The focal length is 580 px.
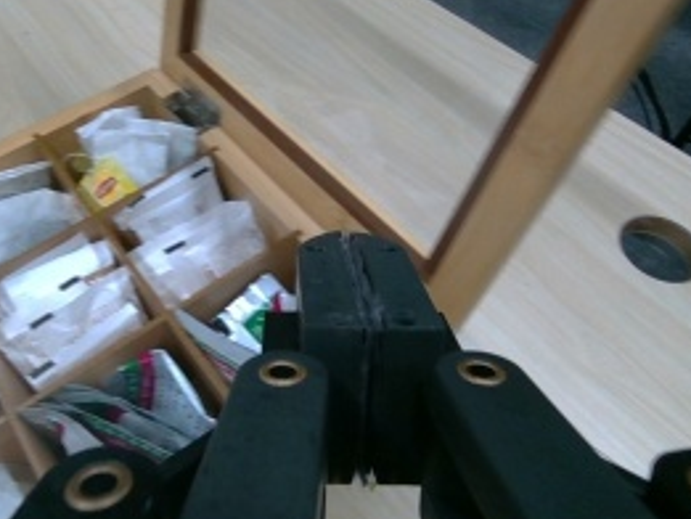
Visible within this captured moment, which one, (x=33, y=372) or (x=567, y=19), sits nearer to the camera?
(x=567, y=19)

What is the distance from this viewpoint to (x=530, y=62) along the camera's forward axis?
0.18 m

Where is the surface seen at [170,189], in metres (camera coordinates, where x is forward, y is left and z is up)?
(0.280, 0.087, 0.035)

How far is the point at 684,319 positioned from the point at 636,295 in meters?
0.03

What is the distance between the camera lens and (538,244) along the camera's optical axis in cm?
36.4

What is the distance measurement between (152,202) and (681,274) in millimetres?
313

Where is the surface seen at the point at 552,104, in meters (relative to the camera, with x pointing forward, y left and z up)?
(0.176, -0.061, 0.046)

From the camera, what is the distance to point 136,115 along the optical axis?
0.31 metres

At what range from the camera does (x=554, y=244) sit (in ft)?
1.20

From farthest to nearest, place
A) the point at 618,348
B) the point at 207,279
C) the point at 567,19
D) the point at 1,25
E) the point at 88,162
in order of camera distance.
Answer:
the point at 1,25 → the point at 618,348 → the point at 88,162 → the point at 207,279 → the point at 567,19

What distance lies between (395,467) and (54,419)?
0.571 feet

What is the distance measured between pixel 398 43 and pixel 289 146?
0.08 meters

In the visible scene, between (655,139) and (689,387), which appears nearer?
(689,387)

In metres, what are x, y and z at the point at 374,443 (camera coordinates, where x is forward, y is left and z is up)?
(0.084, -0.004, -0.026)

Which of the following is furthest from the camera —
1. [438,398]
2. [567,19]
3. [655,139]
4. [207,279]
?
[655,139]

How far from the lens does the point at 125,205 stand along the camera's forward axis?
0.27m

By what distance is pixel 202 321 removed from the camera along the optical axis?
251mm

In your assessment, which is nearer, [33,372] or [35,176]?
[33,372]

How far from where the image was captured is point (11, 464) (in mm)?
222

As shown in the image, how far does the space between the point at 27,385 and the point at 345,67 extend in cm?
18.6

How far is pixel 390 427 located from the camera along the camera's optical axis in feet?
0.27

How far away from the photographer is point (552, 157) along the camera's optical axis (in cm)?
18.2

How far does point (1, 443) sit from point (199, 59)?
0.690 ft
